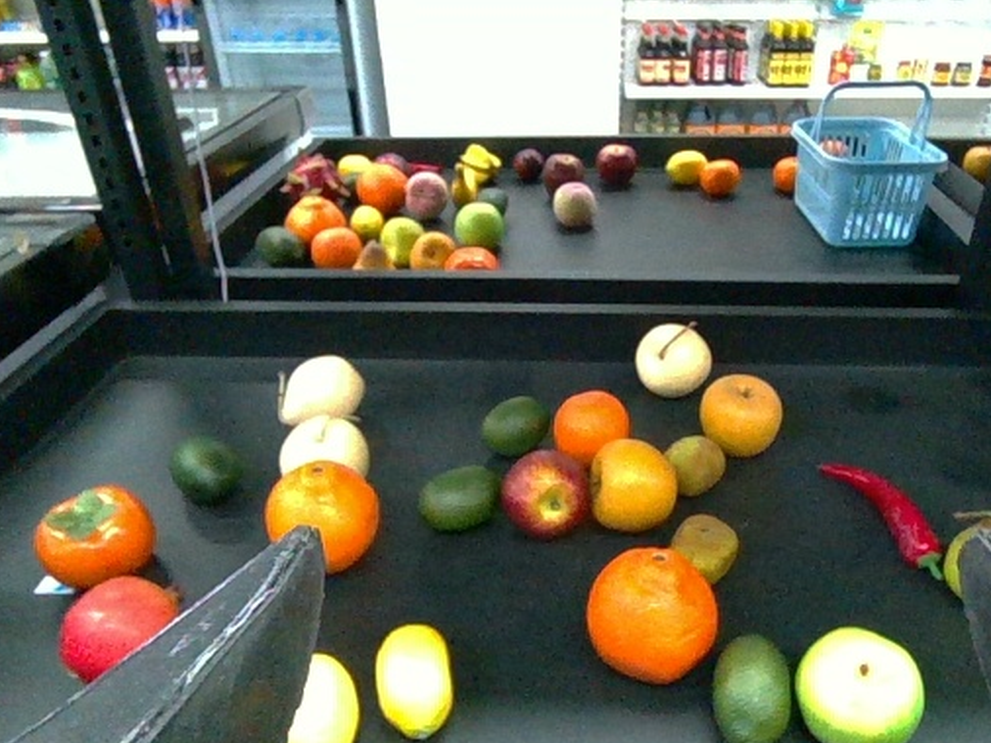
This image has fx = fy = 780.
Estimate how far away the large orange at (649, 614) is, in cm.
56.9
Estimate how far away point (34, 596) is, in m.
0.668
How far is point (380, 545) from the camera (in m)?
0.718
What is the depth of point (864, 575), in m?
0.683
